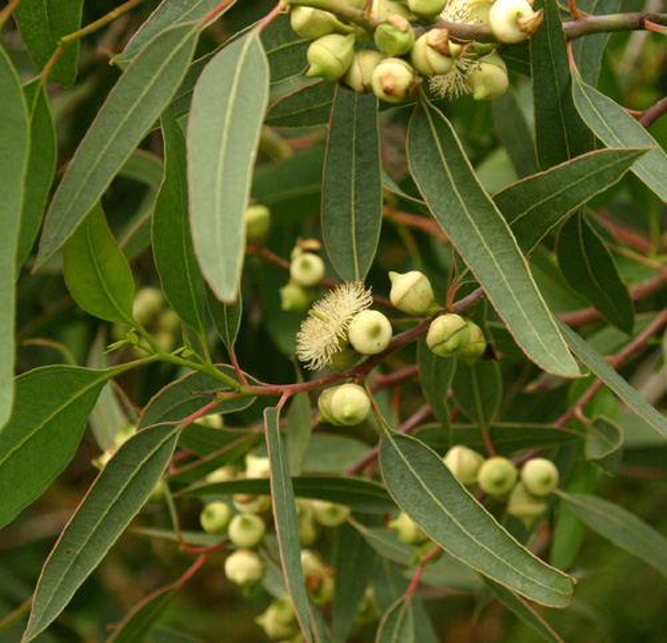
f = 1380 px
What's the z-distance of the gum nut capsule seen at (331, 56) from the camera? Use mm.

373

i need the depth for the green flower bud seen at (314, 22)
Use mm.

374

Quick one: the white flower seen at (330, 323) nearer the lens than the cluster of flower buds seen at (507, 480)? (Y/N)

Y.

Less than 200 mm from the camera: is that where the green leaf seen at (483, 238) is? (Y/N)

N.

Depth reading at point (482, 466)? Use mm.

517

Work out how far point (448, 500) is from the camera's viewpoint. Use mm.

405

